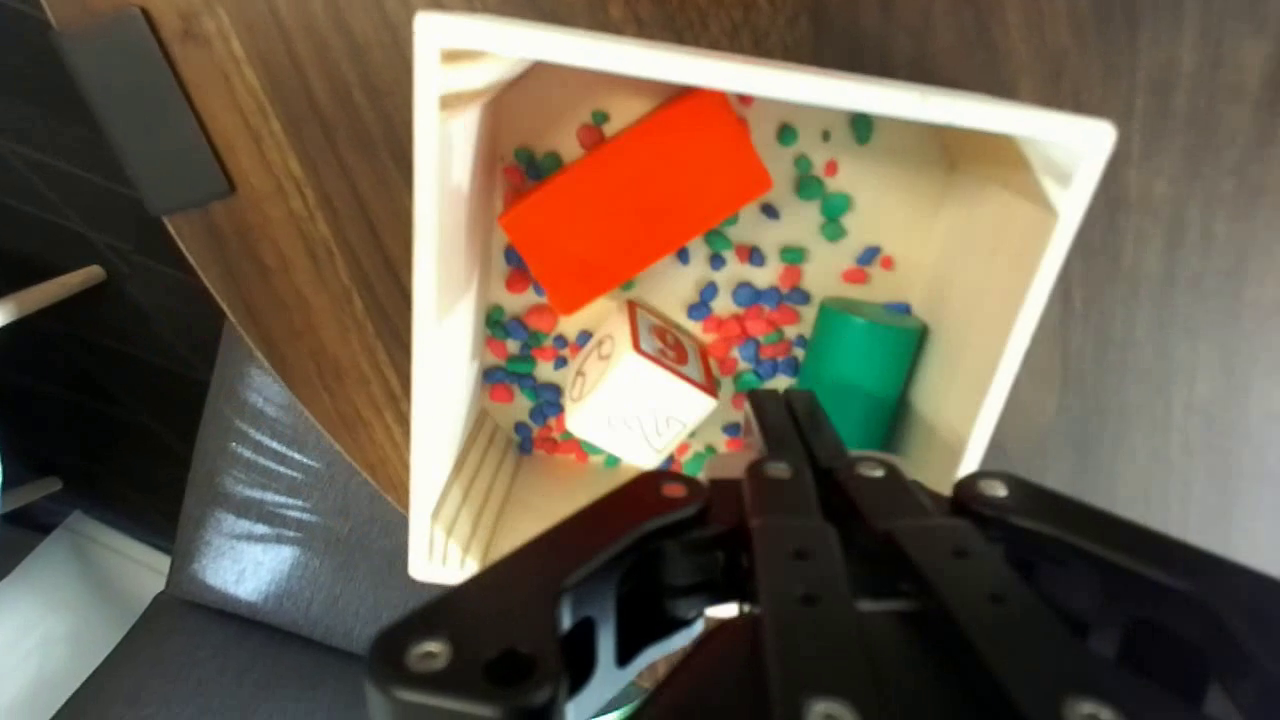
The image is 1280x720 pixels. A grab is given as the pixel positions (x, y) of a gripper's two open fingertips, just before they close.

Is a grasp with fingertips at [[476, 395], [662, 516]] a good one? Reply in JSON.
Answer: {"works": false, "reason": "misses"}

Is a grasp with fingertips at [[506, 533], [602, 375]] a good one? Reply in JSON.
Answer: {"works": false, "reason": "finger_hits_object"}

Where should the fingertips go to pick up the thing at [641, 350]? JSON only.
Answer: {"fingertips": [[564, 320], [710, 422]]}

